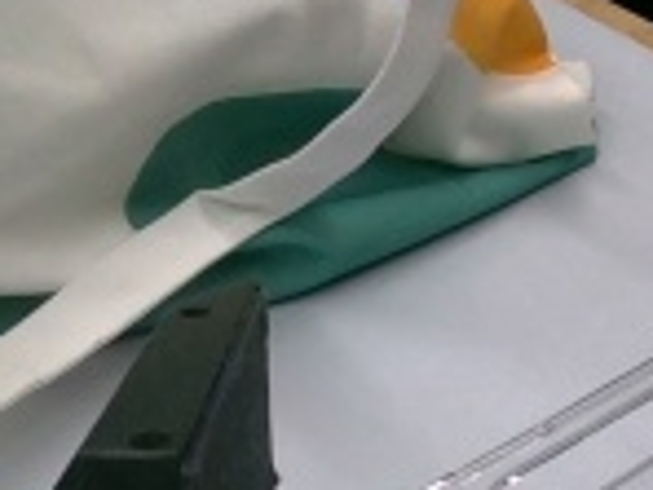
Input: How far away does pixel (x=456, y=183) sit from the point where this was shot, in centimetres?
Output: 37.8 cm
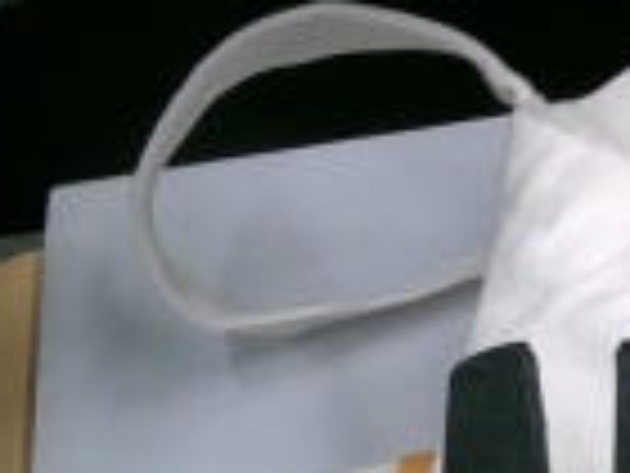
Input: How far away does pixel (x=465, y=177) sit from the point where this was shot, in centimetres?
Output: 37.5 cm
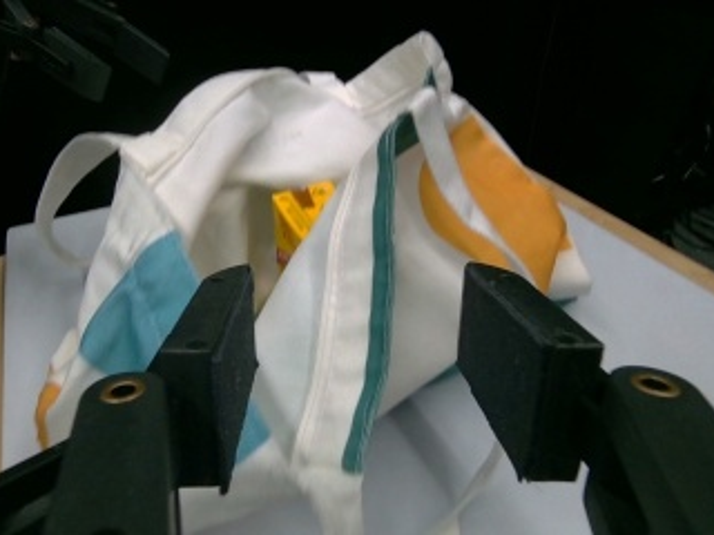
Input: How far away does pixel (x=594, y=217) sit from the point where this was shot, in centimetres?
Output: 50.3 cm
